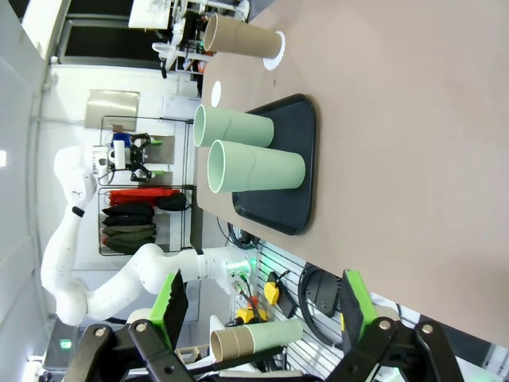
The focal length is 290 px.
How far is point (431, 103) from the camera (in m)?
0.285
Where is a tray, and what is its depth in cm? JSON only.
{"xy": [305, 131], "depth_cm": 50.7}
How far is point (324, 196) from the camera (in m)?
0.464
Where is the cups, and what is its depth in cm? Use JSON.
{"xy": [255, 166], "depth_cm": 45.7}
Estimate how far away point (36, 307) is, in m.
3.167
